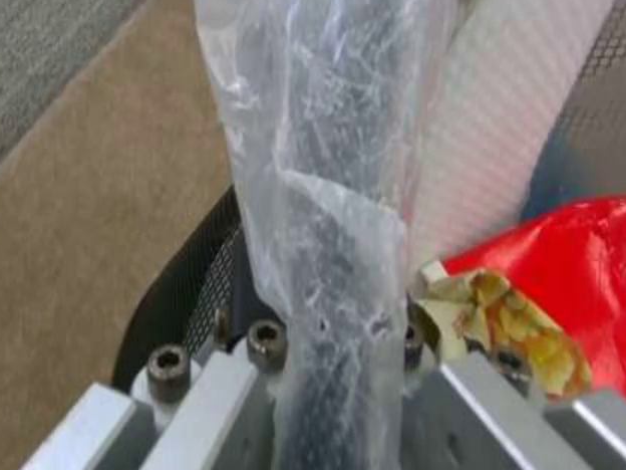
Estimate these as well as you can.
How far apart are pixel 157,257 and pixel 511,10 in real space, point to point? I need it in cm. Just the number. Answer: 41.2
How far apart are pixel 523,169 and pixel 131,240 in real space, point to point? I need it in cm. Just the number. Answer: 40.4
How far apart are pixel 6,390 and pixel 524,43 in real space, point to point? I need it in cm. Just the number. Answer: 39.8
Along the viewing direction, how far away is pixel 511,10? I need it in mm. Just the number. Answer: 119
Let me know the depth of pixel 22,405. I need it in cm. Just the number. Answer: 36.2
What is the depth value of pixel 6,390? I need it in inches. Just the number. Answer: 14.2
